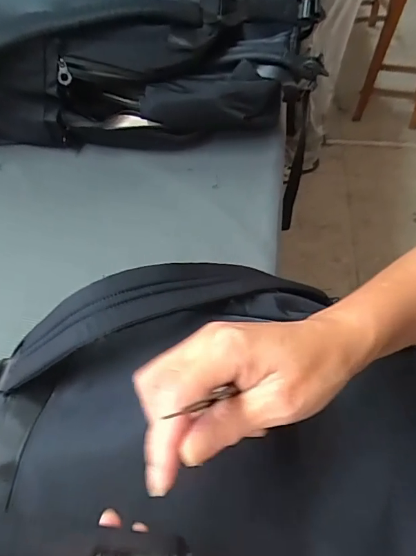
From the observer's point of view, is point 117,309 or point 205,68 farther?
point 205,68

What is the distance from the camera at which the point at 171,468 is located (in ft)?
0.645

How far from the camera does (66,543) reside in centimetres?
19.7

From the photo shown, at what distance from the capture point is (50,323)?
340 millimetres

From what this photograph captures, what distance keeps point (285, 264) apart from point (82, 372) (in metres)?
1.299

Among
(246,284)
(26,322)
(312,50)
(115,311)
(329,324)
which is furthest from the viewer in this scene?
(312,50)

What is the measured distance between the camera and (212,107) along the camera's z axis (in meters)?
0.559

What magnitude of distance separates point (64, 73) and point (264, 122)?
0.922 ft

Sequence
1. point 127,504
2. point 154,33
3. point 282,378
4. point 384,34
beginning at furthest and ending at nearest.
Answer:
point 384,34, point 154,33, point 127,504, point 282,378

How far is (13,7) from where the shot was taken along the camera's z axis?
1.995 feet

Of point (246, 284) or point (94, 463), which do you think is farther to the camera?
point (246, 284)

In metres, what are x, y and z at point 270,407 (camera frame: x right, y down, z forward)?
(0.029, 0.060, 0.208)

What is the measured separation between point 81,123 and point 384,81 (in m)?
1.892

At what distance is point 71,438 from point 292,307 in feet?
0.687

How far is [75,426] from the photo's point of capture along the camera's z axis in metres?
0.318

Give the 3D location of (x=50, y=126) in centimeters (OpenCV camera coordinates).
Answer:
(-22.8, -21.9, 59.3)

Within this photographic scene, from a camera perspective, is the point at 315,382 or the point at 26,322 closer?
the point at 315,382

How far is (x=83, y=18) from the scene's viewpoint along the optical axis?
512 mm

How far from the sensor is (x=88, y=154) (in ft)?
2.029

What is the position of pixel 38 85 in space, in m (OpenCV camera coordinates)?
(-0.227, -0.258, 0.549)

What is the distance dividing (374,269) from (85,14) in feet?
4.393

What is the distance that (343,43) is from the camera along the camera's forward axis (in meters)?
1.463

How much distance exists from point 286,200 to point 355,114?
5.537ft
